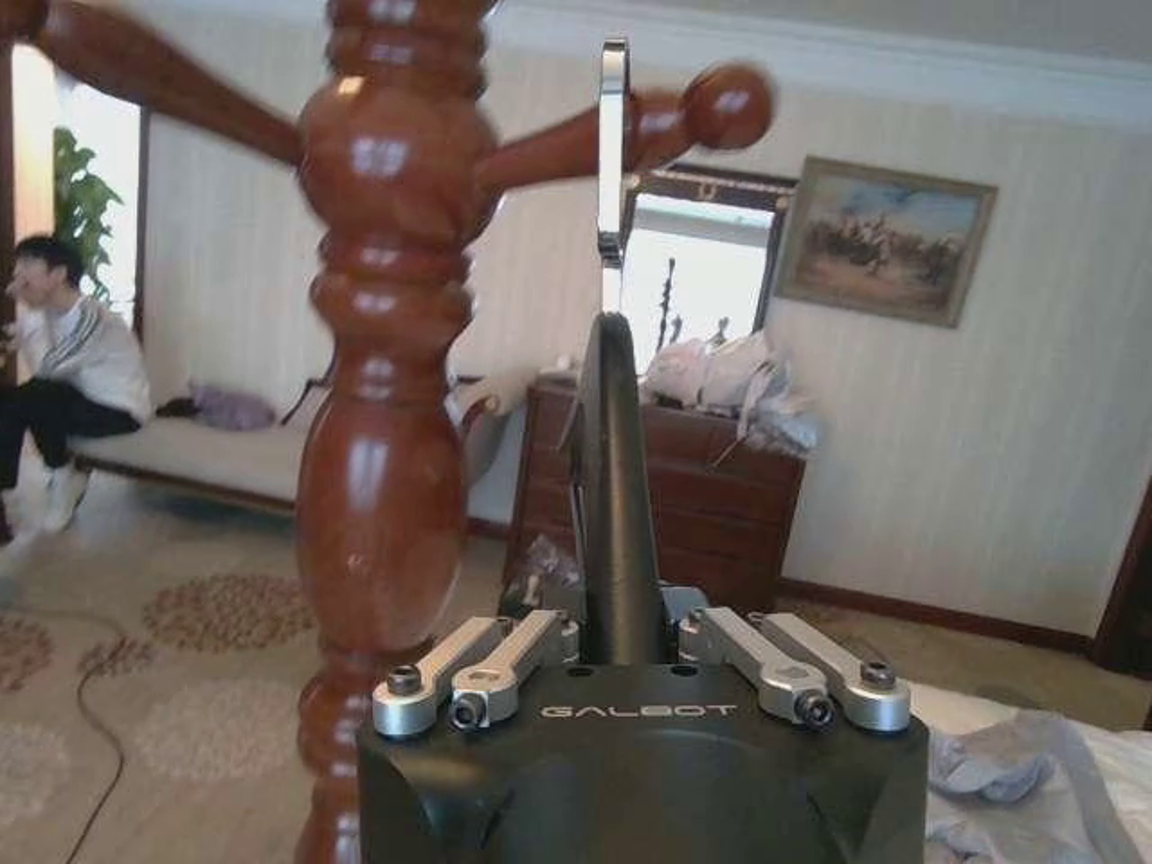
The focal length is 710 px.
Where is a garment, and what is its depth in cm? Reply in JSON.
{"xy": [49, 409], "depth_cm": 279.3}
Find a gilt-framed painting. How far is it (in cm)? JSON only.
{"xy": [882, 242], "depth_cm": 309.5}
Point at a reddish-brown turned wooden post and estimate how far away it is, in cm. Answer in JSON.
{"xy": [405, 171], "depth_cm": 27.2}
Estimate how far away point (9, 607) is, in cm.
229.4
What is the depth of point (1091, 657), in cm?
323.7
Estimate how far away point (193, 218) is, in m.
3.491
